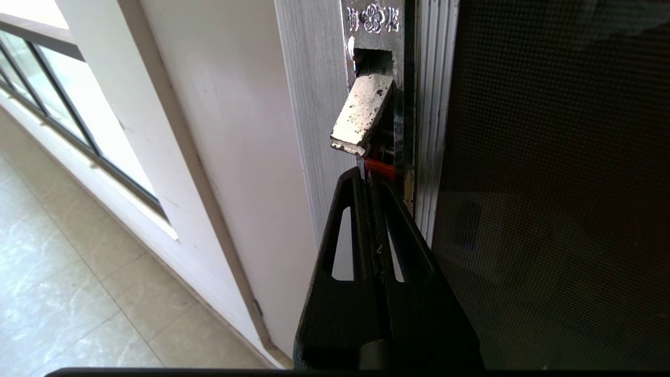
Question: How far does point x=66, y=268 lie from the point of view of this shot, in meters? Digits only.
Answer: 2.01

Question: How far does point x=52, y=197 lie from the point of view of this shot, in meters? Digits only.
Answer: 2.56

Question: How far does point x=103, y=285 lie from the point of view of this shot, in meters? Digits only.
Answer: 1.89

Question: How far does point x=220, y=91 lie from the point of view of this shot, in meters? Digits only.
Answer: 0.60

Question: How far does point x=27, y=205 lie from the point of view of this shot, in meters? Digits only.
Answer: 2.52

